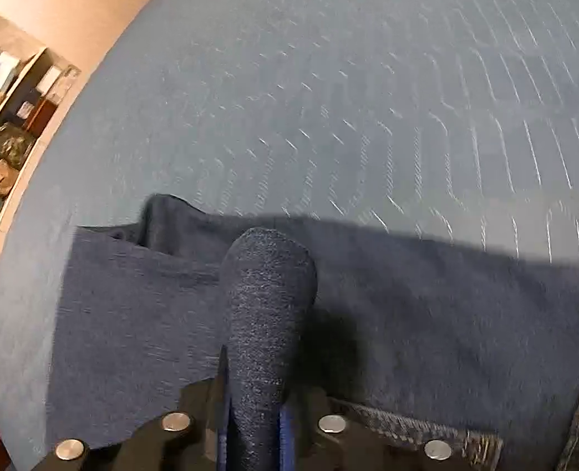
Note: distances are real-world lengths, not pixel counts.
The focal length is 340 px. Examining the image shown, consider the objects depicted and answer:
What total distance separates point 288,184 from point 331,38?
0.533 feet

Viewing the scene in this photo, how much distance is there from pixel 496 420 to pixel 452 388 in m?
0.023

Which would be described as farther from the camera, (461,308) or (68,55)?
(68,55)

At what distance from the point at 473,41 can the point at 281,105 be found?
0.535ft

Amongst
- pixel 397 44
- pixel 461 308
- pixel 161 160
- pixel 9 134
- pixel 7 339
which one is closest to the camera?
pixel 461 308

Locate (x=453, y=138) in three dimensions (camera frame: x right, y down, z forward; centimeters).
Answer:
(9.5, -5.7, 17.6)

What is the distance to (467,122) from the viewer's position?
17.6cm

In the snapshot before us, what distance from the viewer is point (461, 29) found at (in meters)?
0.207

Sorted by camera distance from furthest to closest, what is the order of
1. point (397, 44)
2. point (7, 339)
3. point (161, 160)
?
point (7, 339) → point (161, 160) → point (397, 44)

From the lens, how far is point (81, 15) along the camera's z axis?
149.6cm

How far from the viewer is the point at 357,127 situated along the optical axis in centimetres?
21.4

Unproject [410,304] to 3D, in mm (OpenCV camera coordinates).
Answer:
(53, 29, 141)

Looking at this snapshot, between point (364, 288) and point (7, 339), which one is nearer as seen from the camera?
point (364, 288)

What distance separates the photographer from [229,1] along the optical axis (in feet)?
1.558

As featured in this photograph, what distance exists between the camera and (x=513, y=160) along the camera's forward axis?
0.152m

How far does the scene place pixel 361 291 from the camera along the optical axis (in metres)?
0.155

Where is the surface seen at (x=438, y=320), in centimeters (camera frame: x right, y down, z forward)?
(6.3, 3.4, 13.2)

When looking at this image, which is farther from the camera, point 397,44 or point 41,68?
point 41,68

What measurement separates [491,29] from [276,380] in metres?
0.277

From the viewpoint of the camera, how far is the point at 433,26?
0.730 feet

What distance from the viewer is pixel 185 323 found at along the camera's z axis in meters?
0.183

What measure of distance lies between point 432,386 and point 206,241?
15.9 centimetres

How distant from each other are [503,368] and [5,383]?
0.601 metres
